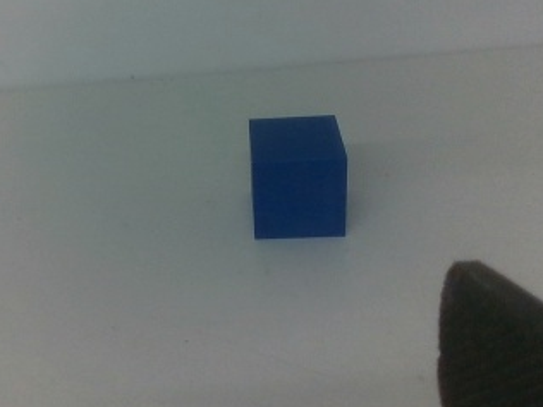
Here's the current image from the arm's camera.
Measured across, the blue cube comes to 48 millimetres.
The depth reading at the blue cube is 413 millimetres.
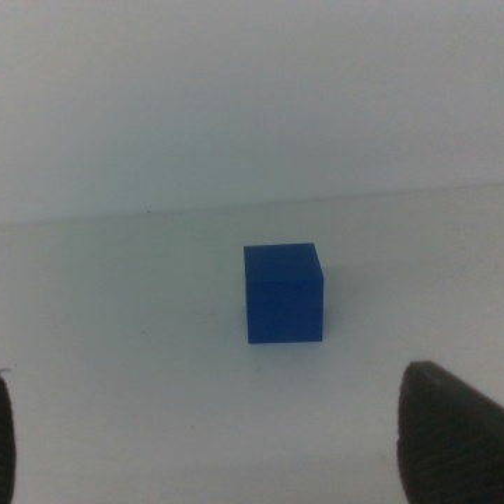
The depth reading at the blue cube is 414 millimetres.
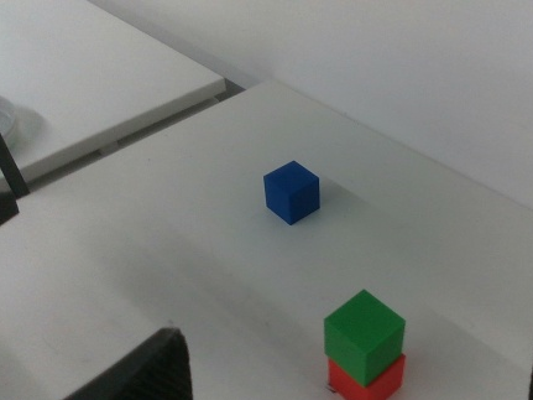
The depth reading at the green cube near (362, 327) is 457 millimetres.
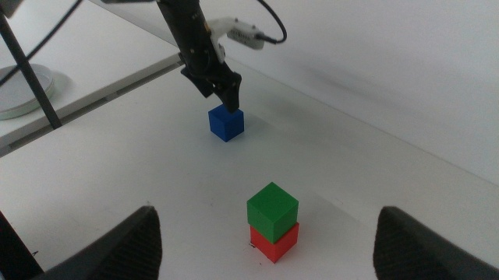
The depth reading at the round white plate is 761 millimetres.
